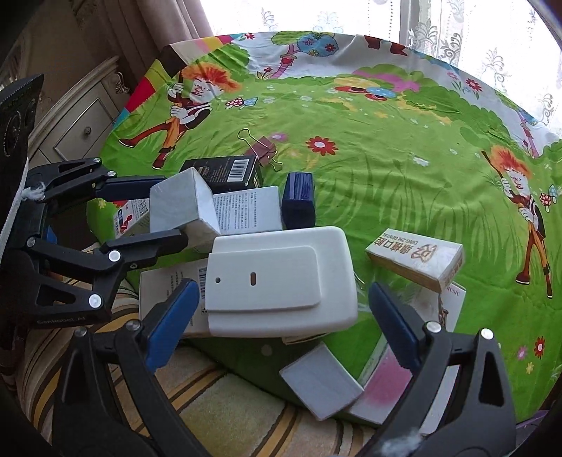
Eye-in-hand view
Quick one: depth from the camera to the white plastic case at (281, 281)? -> 4.3 in
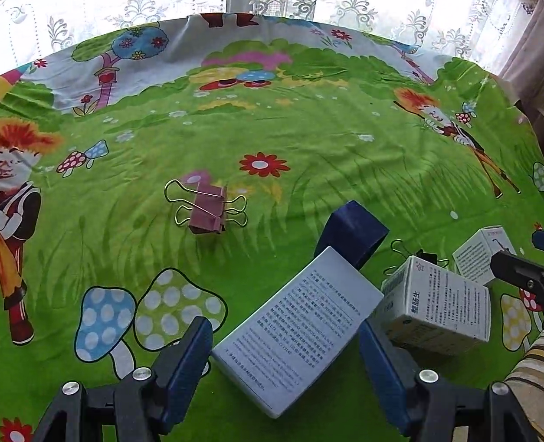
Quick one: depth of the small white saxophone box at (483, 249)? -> 6.2 in
